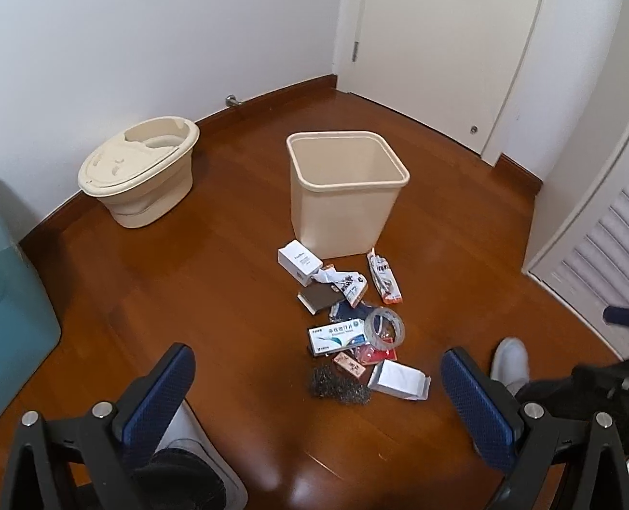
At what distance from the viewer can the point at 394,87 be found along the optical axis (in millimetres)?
1263

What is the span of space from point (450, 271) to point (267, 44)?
1.109 meters

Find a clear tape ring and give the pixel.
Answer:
(384, 328)

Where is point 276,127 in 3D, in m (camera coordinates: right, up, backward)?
(-0.155, 0.526, -1.133)

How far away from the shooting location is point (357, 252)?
758 mm

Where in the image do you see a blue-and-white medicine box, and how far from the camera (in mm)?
(337, 334), 560 mm

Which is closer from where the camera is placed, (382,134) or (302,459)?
(302,459)

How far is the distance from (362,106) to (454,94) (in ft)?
1.535

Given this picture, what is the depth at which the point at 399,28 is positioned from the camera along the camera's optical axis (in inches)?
40.42

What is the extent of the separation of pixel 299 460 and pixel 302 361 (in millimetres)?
208

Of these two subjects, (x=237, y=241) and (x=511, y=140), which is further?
(x=511, y=140)

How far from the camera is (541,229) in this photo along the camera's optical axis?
2.560ft

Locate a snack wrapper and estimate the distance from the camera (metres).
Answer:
[384, 276], 0.717 metres

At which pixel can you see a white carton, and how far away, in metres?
[400,379], 0.518 metres

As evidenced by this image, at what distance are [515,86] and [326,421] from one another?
134.4 centimetres

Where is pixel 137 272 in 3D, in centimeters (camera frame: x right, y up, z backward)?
(-46.1, -4.3, -67.2)

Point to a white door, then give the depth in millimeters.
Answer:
(436, 33), 936 millimeters

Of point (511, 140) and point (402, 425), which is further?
point (511, 140)

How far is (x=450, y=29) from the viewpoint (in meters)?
0.880

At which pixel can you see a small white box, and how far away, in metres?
[298,261], 0.671 metres

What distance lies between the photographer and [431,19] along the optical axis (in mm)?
902

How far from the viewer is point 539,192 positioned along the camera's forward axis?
103.2 centimetres

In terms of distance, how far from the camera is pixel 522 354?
0.556m
